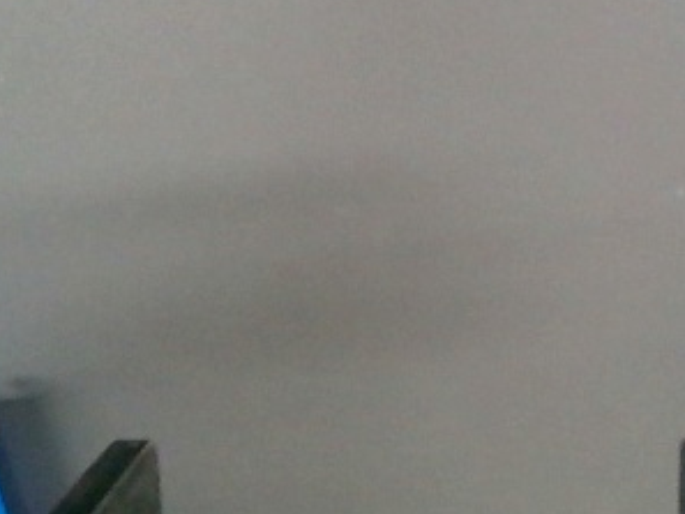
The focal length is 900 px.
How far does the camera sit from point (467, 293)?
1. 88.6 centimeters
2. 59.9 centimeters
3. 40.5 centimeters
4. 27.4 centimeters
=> 2
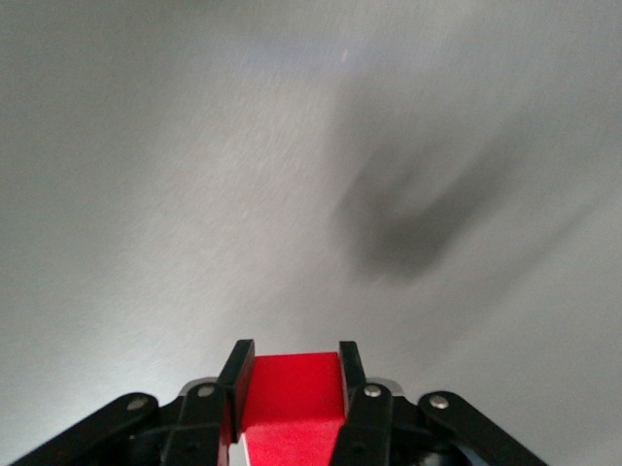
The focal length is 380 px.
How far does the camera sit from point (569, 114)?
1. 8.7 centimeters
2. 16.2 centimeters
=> 2
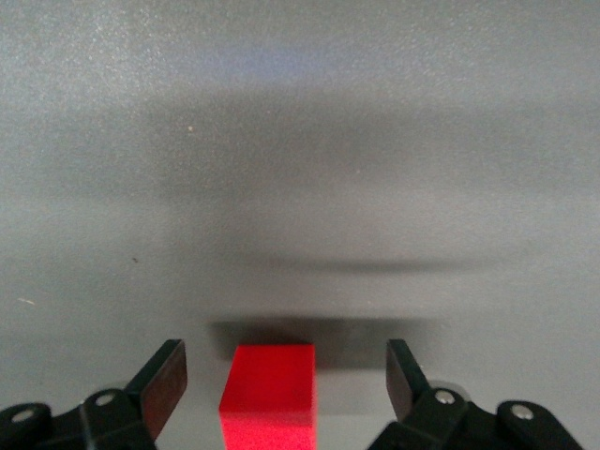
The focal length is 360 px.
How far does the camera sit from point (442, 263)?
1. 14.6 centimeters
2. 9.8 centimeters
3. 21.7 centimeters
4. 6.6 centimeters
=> 1
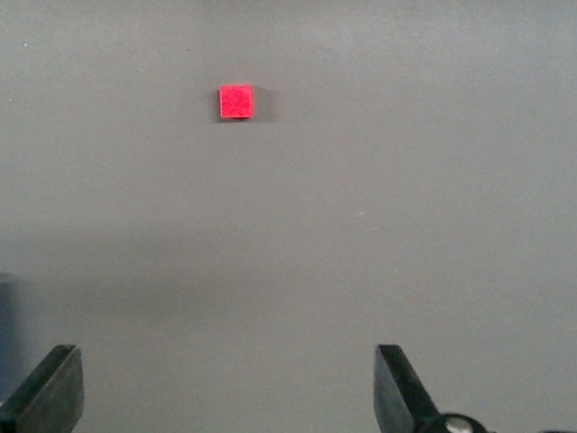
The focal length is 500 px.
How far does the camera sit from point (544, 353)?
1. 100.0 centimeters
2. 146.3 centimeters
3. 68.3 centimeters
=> 3
